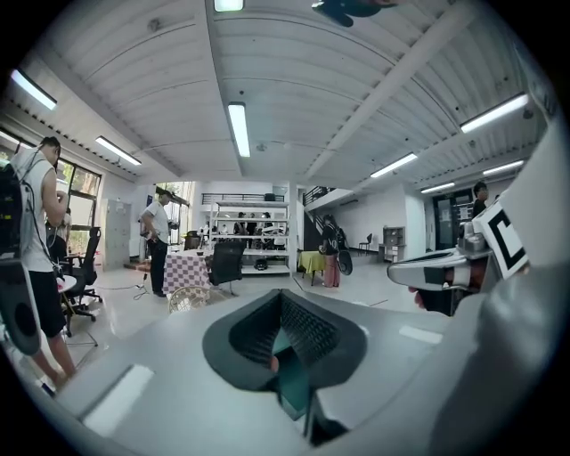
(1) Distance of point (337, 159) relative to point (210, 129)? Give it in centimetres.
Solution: approx 289.0 centimetres
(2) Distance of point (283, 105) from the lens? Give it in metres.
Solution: 1.590 metres, roughly.
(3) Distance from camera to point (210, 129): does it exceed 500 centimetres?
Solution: no
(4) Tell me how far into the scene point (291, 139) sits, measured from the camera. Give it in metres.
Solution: 2.403 metres.
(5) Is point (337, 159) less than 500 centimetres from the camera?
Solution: yes
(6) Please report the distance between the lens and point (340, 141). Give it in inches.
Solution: Estimated at 83.5 inches.
